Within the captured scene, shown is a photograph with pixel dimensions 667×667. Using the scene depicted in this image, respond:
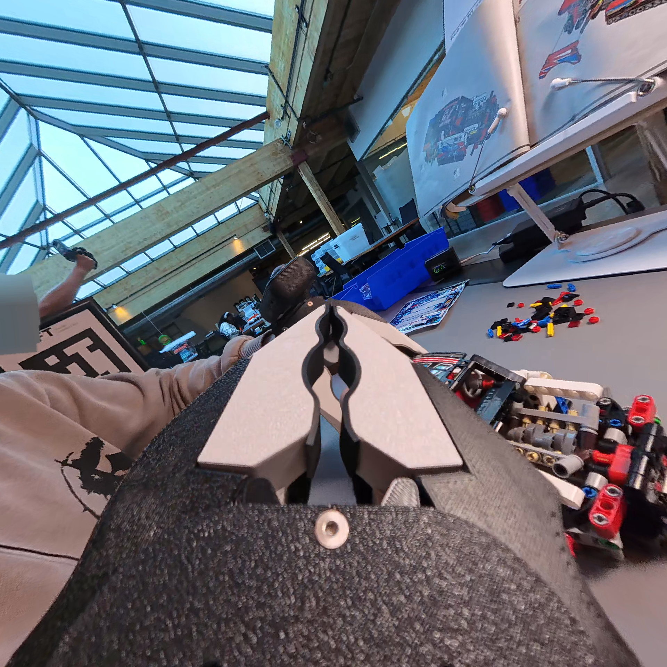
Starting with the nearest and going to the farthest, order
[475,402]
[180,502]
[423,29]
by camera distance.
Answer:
1. [180,502]
2. [475,402]
3. [423,29]

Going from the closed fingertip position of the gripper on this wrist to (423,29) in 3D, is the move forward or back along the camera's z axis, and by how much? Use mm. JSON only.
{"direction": "forward", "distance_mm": 3427}

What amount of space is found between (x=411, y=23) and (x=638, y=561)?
5.528 meters

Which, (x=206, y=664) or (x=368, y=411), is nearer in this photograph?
(x=206, y=664)

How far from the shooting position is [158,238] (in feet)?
16.385

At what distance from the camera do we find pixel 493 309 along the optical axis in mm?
417

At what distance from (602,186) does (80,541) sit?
14.585ft

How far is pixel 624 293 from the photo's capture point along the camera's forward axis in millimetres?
286

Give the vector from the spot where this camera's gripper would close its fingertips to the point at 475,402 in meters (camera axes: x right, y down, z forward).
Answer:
(0.104, 0.065, 0.053)

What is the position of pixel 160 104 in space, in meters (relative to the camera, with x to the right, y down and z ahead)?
(-3.057, -4.059, 4.951)

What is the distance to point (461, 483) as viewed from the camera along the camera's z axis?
6.1cm

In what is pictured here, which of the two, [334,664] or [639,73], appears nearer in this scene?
[334,664]

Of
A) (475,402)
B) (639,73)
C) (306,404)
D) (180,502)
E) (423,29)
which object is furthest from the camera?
(423,29)

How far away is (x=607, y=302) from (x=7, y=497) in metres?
0.562

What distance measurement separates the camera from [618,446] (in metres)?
0.142

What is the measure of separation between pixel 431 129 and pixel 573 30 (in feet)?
0.703

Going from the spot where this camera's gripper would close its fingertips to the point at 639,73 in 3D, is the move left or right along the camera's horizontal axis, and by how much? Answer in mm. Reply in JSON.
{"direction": "right", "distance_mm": 265}

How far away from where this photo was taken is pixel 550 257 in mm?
449

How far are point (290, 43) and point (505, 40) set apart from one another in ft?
16.667

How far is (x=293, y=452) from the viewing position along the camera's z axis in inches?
2.69

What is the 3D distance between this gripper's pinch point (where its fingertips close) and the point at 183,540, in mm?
119

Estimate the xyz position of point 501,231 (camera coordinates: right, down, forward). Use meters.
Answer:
(2.189, -1.326, 3.640)

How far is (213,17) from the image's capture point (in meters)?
3.897

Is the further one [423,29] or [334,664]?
[423,29]

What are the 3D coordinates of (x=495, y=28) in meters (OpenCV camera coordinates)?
(0.196, -0.370, 0.340)

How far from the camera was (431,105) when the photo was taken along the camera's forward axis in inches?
18.35
